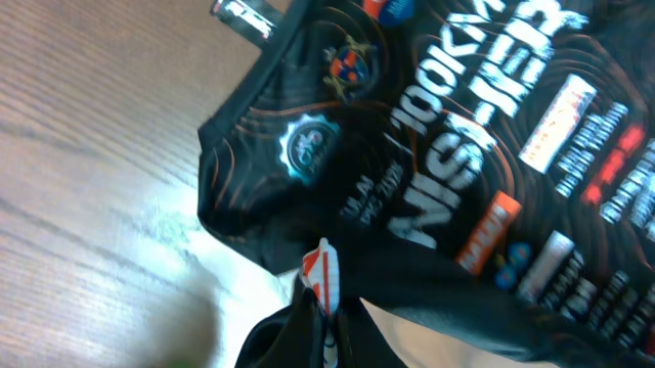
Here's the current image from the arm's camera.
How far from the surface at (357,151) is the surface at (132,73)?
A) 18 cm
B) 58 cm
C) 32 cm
A
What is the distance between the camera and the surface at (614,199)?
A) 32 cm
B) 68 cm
A
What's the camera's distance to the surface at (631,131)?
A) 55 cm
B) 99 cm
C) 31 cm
C
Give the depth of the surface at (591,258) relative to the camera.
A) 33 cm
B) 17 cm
A
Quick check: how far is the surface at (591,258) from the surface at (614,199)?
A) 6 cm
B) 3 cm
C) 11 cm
A
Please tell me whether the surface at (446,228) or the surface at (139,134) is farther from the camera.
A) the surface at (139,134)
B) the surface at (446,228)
B
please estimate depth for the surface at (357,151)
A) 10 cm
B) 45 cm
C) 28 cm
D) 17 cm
C
